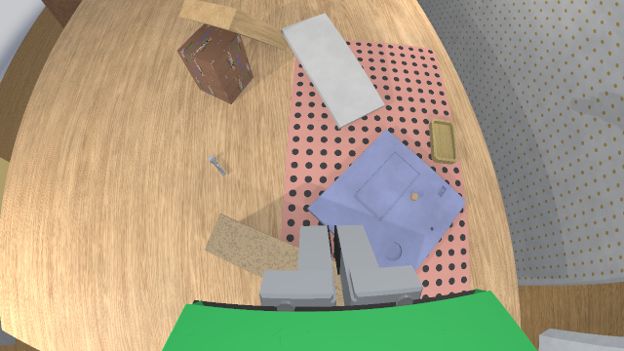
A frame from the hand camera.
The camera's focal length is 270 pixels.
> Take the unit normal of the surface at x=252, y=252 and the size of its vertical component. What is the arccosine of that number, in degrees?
Roughly 0°
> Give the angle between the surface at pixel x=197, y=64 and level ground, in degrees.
Roughly 90°
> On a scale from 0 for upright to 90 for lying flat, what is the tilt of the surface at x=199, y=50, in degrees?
Roughly 90°
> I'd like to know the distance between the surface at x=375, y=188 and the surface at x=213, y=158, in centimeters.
Roughly 23.5 centimeters
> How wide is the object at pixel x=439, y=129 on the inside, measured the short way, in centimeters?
Roughly 3.3 centimeters
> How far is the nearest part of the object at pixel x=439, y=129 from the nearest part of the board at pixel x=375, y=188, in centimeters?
Roughly 1.9 centimeters
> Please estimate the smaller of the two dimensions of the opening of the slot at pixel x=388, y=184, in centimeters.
Roughly 4.9 centimeters
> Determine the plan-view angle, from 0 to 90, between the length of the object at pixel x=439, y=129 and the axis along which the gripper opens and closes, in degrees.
Roughly 83°
